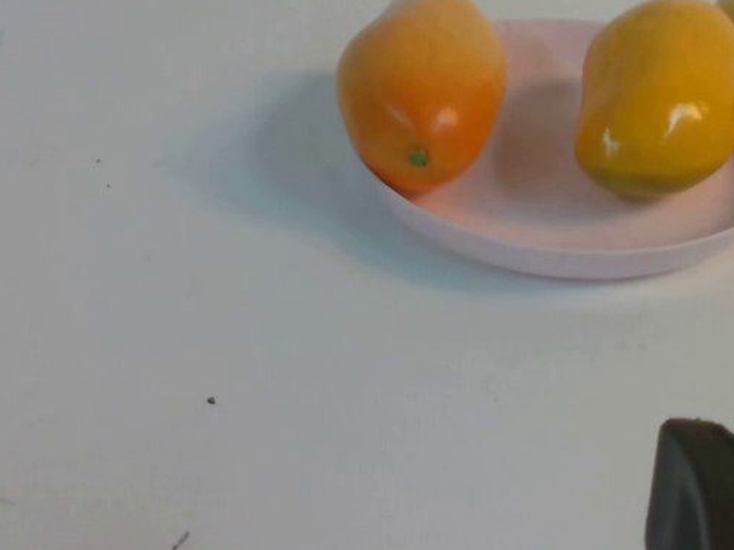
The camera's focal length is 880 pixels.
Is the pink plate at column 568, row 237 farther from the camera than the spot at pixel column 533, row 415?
Yes
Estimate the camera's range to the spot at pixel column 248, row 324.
That's 30.9 cm.
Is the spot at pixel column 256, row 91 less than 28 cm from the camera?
No
